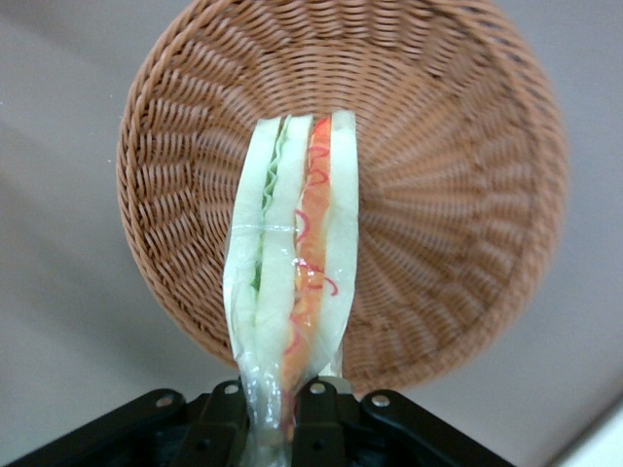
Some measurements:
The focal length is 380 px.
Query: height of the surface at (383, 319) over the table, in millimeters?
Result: roughly 16 millimetres
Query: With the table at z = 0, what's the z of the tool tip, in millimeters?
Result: roughly 157 millimetres
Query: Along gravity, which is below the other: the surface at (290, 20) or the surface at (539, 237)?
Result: the surface at (290, 20)
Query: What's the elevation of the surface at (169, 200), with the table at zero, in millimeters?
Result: roughly 30 millimetres
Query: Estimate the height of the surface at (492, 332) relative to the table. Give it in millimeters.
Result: roughly 60 millimetres
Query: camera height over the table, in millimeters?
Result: roughly 296 millimetres
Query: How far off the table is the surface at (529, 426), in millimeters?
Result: roughly 0 millimetres
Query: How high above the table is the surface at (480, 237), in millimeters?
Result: roughly 22 millimetres
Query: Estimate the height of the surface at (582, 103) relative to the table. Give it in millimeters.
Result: roughly 0 millimetres
